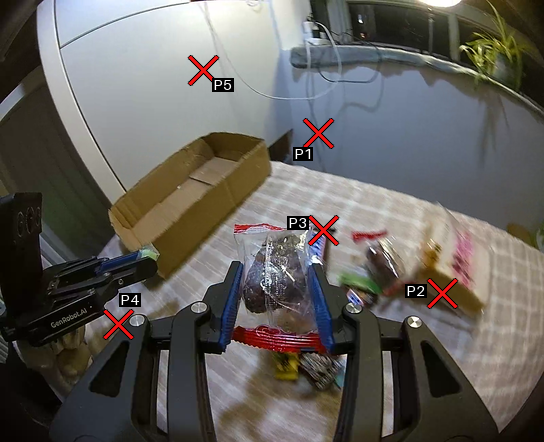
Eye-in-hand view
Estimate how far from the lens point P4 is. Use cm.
20.4
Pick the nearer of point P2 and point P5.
point P2
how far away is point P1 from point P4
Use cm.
79.2
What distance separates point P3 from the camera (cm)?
23.1
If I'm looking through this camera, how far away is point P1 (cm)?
71.5
